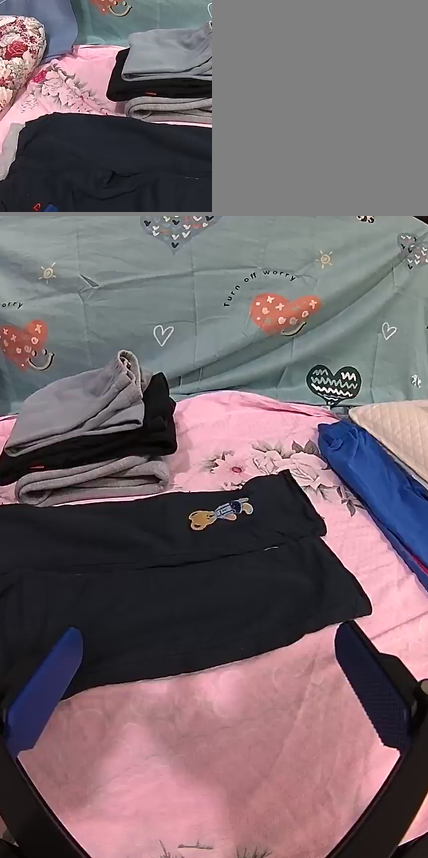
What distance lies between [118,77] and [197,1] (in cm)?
37.6

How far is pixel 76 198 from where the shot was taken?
0.926 ft

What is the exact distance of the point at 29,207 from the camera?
27.6 centimetres

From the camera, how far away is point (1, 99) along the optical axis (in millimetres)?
493

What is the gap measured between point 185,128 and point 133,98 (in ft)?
0.376

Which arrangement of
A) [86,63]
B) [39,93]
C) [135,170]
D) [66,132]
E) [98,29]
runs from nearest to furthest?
[135,170] → [66,132] → [39,93] → [86,63] → [98,29]

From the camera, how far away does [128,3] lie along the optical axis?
0.615 meters

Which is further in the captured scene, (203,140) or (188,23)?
(188,23)

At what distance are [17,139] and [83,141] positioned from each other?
0.138m

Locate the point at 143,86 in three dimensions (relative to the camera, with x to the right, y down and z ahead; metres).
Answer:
(0.068, -0.036, 0.388)

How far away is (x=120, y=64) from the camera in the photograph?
461 mm

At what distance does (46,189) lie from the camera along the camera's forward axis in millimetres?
299

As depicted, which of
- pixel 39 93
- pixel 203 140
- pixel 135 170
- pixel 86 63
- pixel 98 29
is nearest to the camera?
pixel 135 170

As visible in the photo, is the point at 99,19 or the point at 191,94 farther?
the point at 99,19

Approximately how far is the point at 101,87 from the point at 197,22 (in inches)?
14.13

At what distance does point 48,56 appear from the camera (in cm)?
67.9

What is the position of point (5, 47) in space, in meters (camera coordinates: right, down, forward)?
(-0.287, -0.174, 0.541)

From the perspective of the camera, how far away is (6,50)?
53.9 cm

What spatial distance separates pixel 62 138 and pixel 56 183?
0.317ft

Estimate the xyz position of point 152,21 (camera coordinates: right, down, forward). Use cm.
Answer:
(13.5, -27.3, 62.9)

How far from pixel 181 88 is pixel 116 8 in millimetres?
403

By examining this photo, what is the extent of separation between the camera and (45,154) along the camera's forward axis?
0.362 meters

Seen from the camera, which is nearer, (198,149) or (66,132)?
(198,149)
